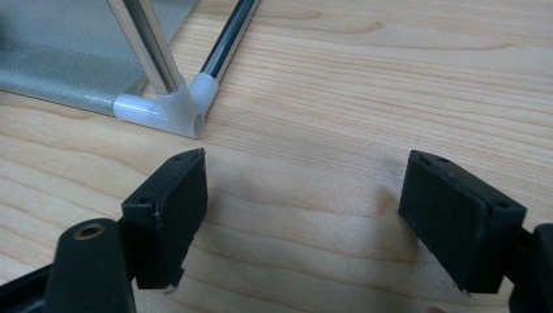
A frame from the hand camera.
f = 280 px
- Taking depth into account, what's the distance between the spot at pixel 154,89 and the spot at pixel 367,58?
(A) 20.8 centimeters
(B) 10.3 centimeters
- B
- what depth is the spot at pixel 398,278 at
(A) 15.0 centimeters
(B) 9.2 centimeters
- B
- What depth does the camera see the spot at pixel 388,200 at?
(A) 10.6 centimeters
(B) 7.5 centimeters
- A
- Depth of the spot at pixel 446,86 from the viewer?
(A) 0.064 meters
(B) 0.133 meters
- B
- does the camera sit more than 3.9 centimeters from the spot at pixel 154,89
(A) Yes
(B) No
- A
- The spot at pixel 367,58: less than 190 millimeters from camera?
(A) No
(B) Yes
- B
